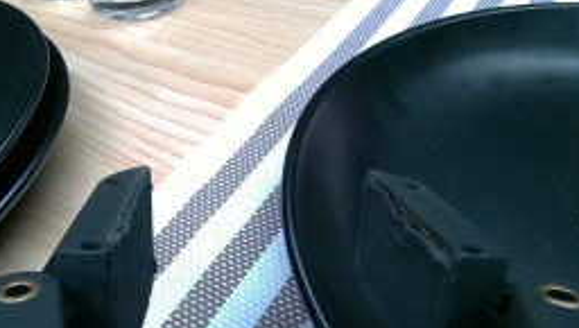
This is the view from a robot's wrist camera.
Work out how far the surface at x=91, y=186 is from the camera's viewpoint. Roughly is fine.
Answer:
0.17 m
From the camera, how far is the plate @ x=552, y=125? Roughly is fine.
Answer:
0.19 m
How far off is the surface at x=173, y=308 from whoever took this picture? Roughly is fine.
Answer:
0.14 m
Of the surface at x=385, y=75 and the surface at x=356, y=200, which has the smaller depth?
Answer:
the surface at x=356, y=200
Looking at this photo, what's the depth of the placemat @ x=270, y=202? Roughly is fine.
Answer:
0.17 m
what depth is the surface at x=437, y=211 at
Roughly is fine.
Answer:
0.09 m
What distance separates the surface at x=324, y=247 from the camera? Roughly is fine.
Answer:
0.13 m
